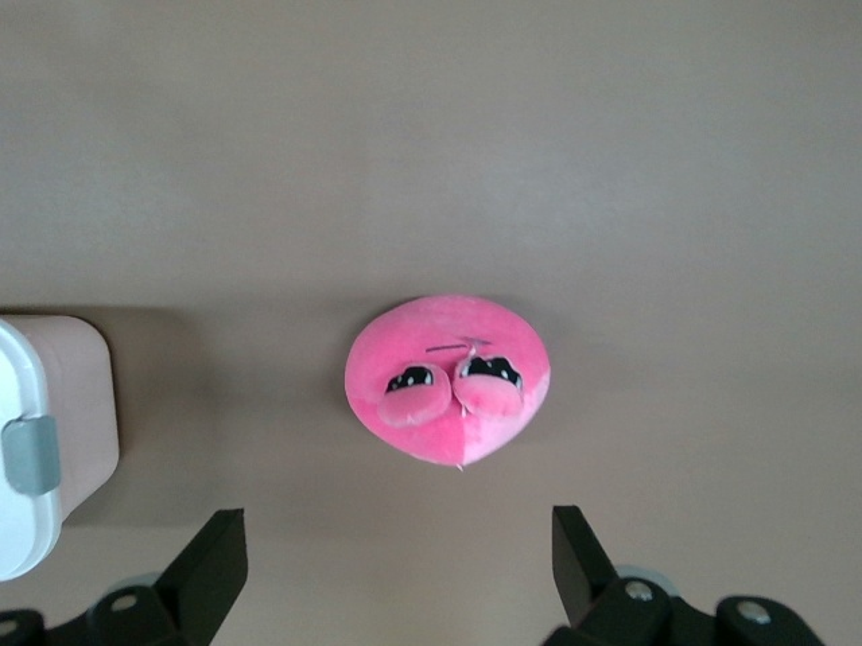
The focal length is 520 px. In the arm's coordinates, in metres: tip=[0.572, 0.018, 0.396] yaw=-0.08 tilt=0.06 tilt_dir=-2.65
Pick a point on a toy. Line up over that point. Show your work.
Toy: at (447, 376)
Where the gripper would land: (433, 349)
Gap right in the image ≈ 0.012 m
Gap up in the image ≈ -0.015 m
Image right, in the arm's axes = (cos(yaw), sin(yaw)) = (cos(-0.08), sin(-0.08)) = (0.997, -0.080)
Image up, in the arm's axes = (-sin(yaw), cos(yaw)) = (0.080, 0.997)
Move = gap right × image right + gap up × image up = 0.012 × (0.997, -0.080) + (-0.015) × (0.080, 0.997) = (0.011, -0.016) m
New position = tip + move = (0.572, 0.018) + (0.011, -0.016) = (0.583, 0.002) m
Distance to move = √(0.011² + (-0.016)²) = 0.019 m
Already lined up (within 0.02 m)? 0.019 < 0.02, so yes
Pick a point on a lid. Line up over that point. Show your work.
Lid: at (31, 518)
Where the gripper would land: (433, 349)
Gap right in the image ≈ -0.335 m
Gap up in the image ≈ -0.134 m
Image right, in the arm's axes = (cos(yaw), sin(yaw)) = (cos(-0.08), sin(-0.08)) = (0.997, -0.080)
Image up, in the arm's axes = (-sin(yaw), cos(yaw)) = (0.080, 0.997)
Move = gap right × image right + gap up × image up = -0.335 × (0.997, -0.080) + (-0.134) × (0.080, 0.997) = (-0.345, -0.107) m
New position = tip + move = (0.572, 0.018) + (-0.345, -0.107) = (0.227, -0.089) m
Distance to move = √((-0.345)² + (-0.107)²) = 0.361 m
Already lined up (within 0.02 m)? 0.361 ≥ 0.02, so no
